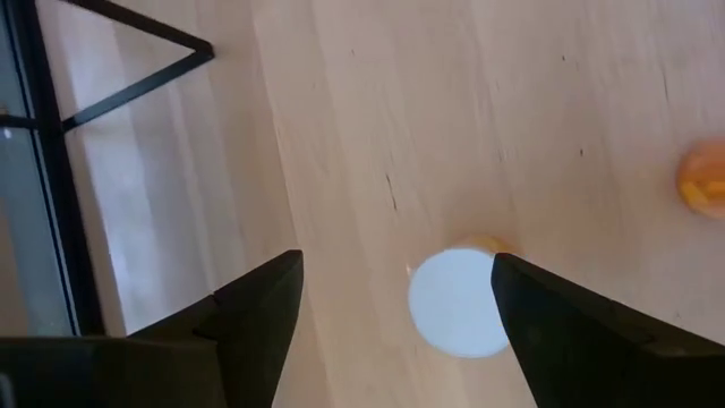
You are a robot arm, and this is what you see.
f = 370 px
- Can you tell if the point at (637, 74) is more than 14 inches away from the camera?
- No.
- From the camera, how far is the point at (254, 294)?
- Close to 3.0 inches.
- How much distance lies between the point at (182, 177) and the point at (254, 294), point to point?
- Roughly 9.9 inches.
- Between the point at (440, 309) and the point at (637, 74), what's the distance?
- ~5.7 inches
